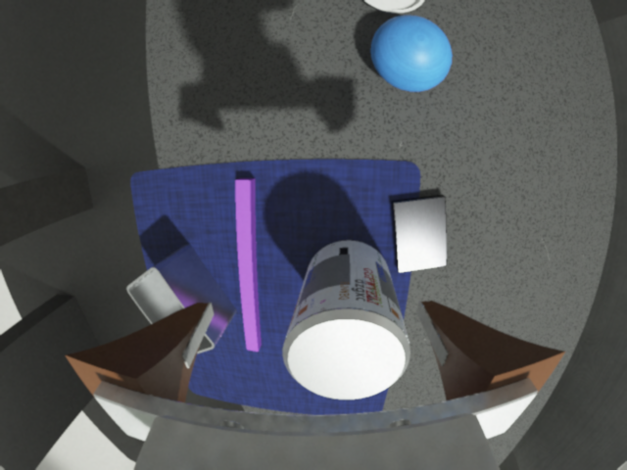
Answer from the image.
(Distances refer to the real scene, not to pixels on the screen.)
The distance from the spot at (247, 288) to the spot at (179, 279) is 6 centimeters.
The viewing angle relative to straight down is 20°.
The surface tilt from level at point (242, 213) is 0°.
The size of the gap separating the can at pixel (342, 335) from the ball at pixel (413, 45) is 12 centimeters.
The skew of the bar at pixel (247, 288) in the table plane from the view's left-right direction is 87°.
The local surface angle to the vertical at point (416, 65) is 54°.
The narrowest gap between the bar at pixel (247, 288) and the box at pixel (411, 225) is 12 centimeters.
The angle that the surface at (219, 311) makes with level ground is 90°.
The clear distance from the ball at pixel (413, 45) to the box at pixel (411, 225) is 8 centimeters.
